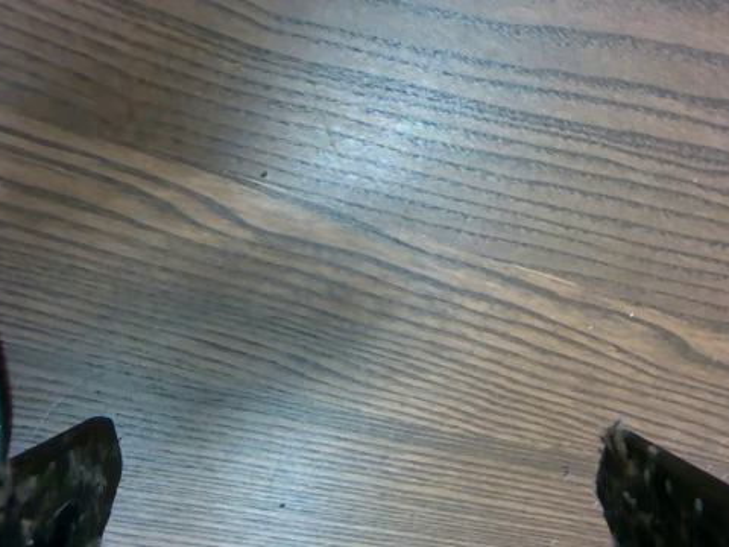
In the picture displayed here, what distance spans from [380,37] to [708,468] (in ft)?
0.831

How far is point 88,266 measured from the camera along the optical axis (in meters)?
0.156

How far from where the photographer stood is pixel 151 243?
0.158 m

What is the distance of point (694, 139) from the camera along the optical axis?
19.0 cm

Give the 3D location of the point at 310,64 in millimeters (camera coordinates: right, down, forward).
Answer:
(-17, -65, 154)

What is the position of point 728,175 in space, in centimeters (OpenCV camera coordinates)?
(14.7, -4.0, 19.7)

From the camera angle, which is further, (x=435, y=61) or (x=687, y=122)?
(x=687, y=122)

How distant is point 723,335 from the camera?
0.721 ft

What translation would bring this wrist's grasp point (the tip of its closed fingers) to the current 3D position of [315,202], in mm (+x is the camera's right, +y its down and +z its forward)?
(-16, -58, 71)

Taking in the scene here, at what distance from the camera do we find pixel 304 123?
6.22 inches

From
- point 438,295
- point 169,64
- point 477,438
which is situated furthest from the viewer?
point 477,438

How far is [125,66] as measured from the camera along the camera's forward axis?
0.471ft

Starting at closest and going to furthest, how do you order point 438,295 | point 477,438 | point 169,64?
point 169,64
point 438,295
point 477,438

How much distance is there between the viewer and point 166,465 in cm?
18.0

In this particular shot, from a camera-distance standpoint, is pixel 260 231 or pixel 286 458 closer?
pixel 260 231

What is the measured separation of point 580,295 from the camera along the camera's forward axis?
0.198 m

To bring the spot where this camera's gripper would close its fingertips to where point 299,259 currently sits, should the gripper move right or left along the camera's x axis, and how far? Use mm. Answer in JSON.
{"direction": "left", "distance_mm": 21}

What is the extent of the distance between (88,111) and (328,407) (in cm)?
12.7

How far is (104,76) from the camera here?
0.143 m

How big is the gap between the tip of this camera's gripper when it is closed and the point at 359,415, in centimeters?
9.9

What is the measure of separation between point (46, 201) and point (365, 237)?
0.100 metres

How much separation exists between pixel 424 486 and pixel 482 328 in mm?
73

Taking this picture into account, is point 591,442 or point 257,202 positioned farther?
point 591,442

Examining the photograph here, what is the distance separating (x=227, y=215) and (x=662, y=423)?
0.214m

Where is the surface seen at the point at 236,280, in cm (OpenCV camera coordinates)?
(-4.3, 0.2, 16.7)

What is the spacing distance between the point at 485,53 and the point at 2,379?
0.629 feet

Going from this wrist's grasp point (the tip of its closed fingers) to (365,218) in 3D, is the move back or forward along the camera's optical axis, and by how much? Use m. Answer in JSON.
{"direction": "forward", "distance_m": 0.076}
